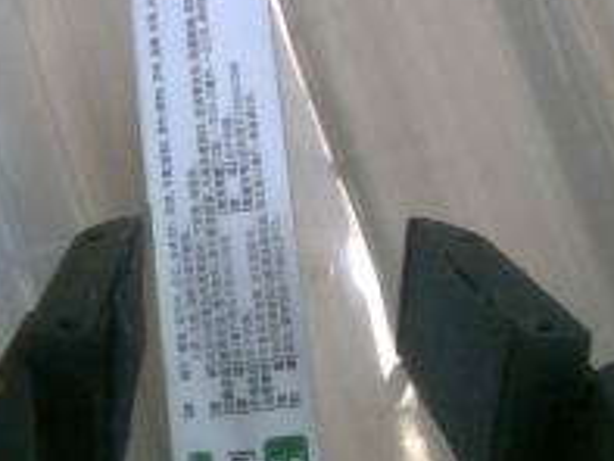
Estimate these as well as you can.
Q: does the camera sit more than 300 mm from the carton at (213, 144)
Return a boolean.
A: false
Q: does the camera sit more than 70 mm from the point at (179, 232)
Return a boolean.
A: true
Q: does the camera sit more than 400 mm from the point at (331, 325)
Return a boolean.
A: false
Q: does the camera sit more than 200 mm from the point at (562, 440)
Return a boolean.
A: false
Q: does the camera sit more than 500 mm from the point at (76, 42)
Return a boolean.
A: false
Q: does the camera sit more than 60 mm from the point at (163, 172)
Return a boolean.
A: true
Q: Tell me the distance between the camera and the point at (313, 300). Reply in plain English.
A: I'd estimate 224 mm.
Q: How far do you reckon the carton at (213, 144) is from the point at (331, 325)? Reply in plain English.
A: roughly 111 mm
